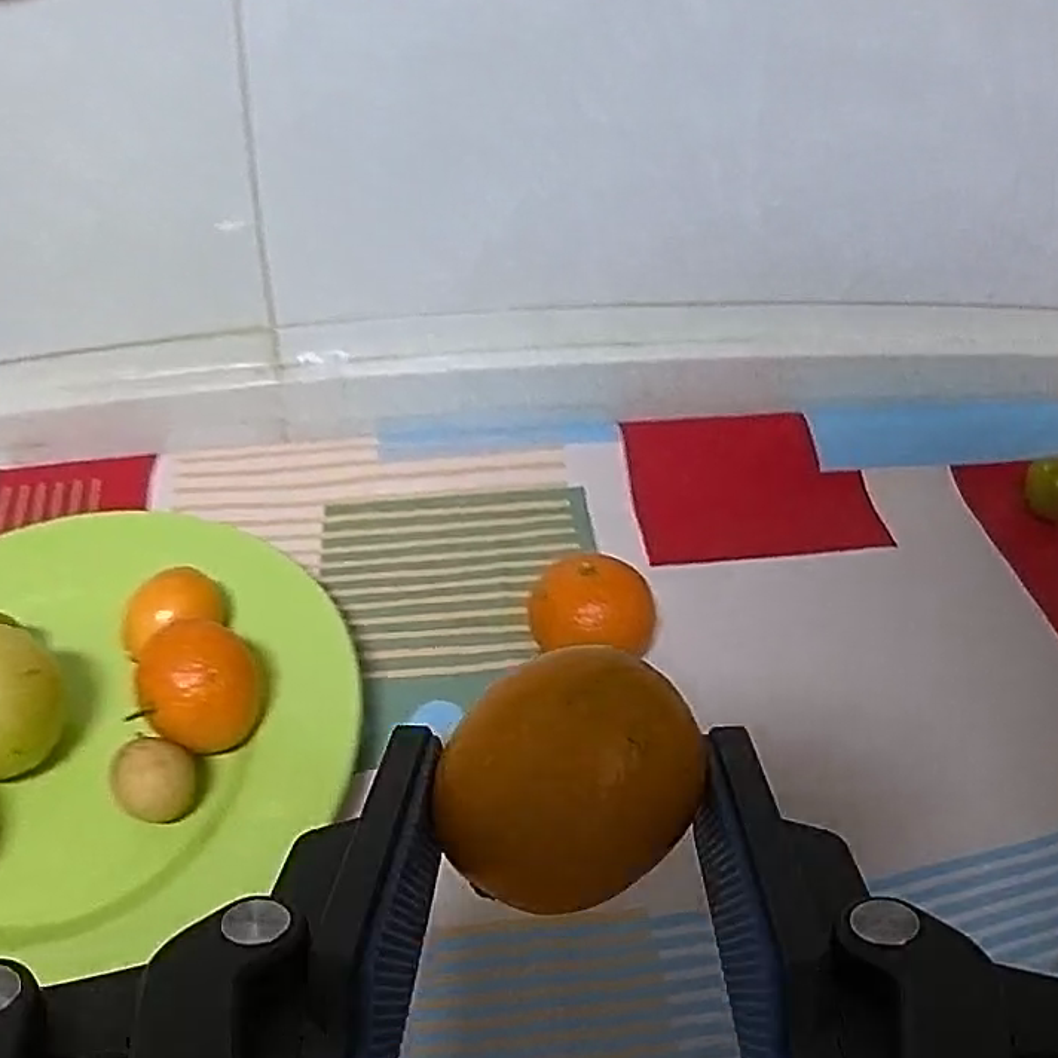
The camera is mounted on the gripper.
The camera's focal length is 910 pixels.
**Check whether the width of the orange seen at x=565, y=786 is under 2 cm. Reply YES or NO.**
NO.

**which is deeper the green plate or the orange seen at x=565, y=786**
The green plate.

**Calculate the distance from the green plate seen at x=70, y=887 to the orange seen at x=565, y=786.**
20.0 cm.

